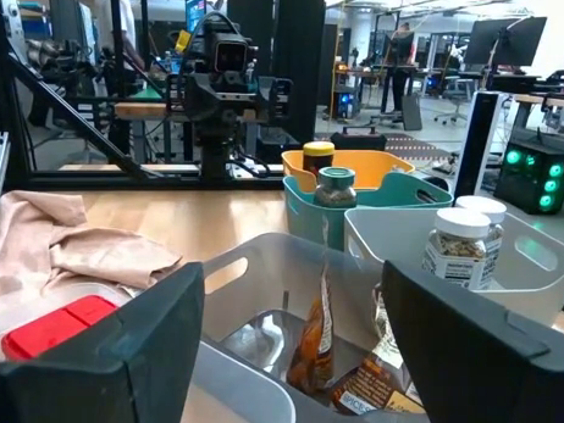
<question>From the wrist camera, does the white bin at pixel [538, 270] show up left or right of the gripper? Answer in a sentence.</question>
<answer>For alignment with the white bin at pixel [538, 270], the direction of travel is right.</answer>
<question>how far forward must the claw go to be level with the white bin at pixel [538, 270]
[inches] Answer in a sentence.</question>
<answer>The forward offset of the white bin at pixel [538, 270] from the gripper's fingertips along the gripper's pointing direction is 9.9 in.</answer>
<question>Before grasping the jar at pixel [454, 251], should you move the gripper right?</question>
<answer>yes</answer>
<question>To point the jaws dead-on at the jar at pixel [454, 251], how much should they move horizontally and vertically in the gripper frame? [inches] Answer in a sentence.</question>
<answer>The alignment correction needed for the jar at pixel [454, 251] in the gripper frame is 6.7 in to the right and 3.9 in down.</answer>
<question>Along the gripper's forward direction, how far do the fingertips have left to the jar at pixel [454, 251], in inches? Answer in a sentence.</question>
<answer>Depth-wise, along the approach, the jar at pixel [454, 251] lies in front of the fingers by 8.7 in.</answer>
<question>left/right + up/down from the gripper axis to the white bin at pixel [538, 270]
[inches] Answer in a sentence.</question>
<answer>Aligning the claw with the white bin at pixel [538, 270] in the gripper frame takes 10.9 in to the right and 5.3 in down.</answer>
